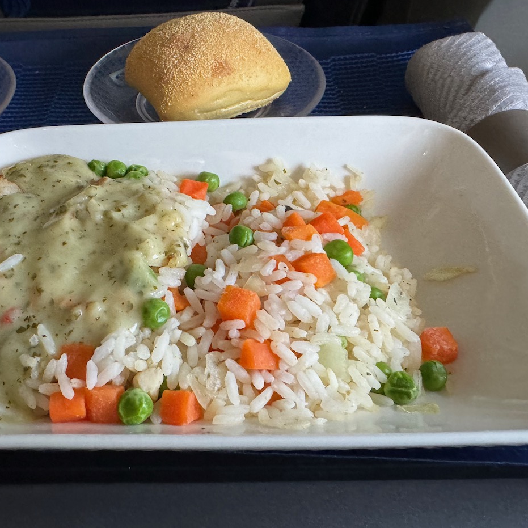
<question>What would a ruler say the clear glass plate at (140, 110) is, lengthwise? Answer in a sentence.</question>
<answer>I'd guess 12.0 cm.</answer>
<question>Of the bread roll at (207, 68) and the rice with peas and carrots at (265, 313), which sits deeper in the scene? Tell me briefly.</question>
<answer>Farther: the bread roll</answer>
